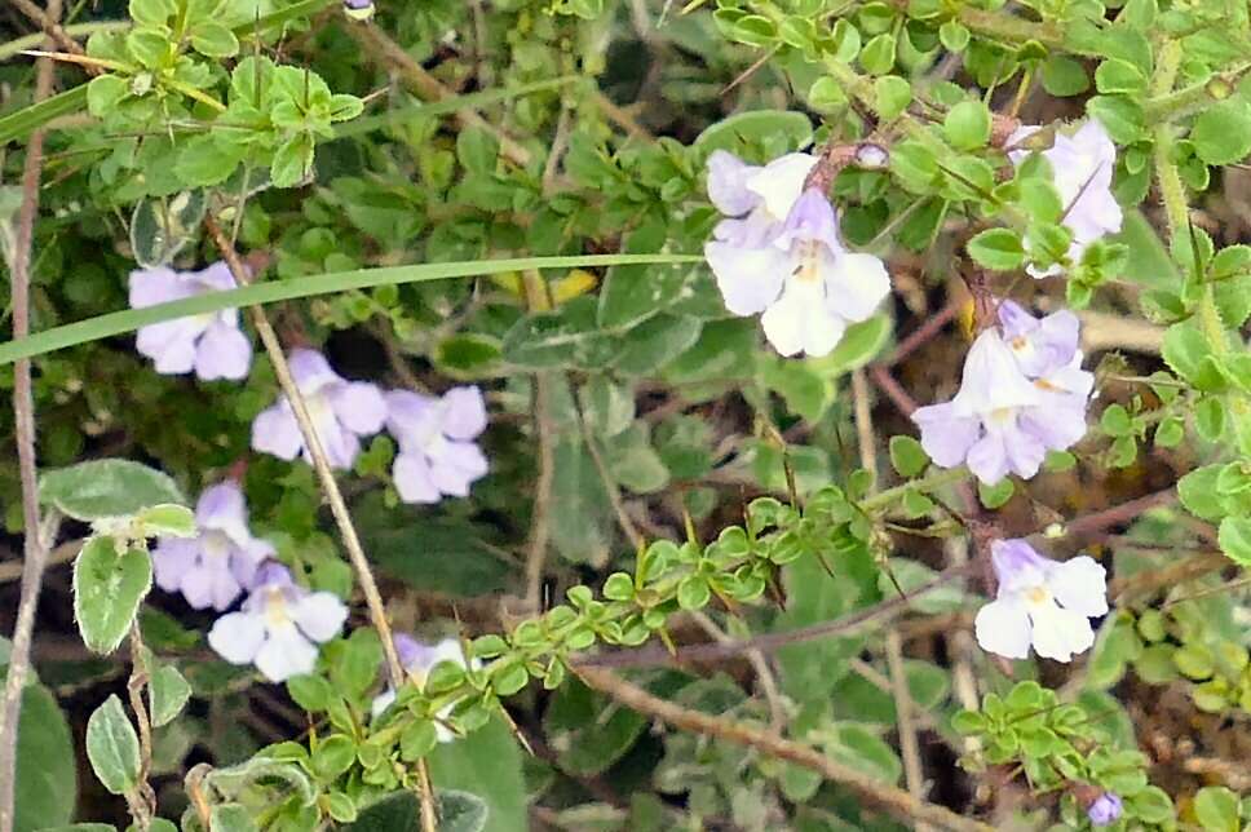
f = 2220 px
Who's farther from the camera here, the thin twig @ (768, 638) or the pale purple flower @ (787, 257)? The thin twig.
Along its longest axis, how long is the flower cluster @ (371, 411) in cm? 2.8 cm.
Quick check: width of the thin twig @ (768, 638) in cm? 0.2 cm.
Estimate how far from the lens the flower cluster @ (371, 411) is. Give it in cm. 27.2 cm.
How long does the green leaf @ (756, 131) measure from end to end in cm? 1.4 cm.
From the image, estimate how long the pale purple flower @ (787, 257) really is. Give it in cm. 2.3 cm.
